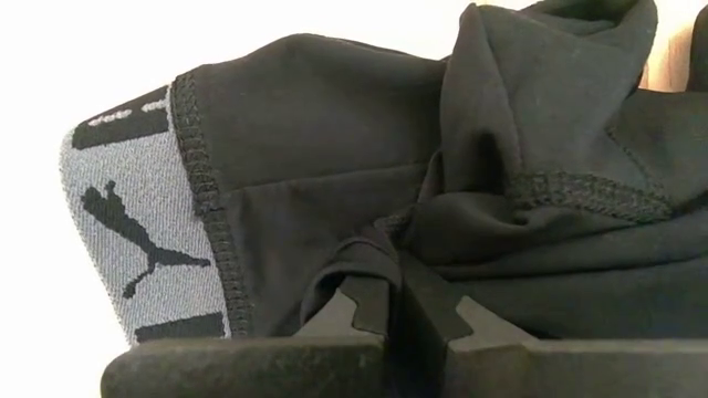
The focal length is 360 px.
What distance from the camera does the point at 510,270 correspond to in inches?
3.92

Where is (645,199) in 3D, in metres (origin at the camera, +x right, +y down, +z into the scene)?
(0.084, -0.001, 0.103)

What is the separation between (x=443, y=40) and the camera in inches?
5.10

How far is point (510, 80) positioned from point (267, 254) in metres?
0.088

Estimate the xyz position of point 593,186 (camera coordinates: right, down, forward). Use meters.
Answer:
(0.066, -0.004, 0.099)

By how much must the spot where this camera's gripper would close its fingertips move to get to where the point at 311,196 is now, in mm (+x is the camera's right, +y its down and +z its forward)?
(-24, -20, 0)

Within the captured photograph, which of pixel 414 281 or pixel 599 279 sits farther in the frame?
pixel 599 279

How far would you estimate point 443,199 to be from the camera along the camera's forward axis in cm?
10.0

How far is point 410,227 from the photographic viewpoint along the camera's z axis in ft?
0.345

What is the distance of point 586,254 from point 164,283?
0.123 metres

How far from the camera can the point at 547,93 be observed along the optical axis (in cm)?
10.2

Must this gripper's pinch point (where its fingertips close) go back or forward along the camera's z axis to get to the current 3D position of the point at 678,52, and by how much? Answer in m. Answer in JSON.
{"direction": "forward", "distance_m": 0.026}

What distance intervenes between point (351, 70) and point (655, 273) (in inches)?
4.25

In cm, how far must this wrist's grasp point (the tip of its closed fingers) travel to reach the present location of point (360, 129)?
4.2

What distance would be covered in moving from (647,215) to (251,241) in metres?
0.116

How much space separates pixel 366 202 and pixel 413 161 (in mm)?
20

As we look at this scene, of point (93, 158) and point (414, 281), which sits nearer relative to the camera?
point (414, 281)

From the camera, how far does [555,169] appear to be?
98 mm

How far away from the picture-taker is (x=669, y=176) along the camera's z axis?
4.20 inches

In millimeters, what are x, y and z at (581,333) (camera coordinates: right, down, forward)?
(65, 38, 102)

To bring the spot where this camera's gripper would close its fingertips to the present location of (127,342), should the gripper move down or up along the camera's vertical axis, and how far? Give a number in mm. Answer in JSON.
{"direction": "down", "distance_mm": 26}

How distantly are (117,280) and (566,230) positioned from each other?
0.428 ft

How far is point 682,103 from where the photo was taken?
0.116 metres

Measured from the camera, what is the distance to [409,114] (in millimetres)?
113
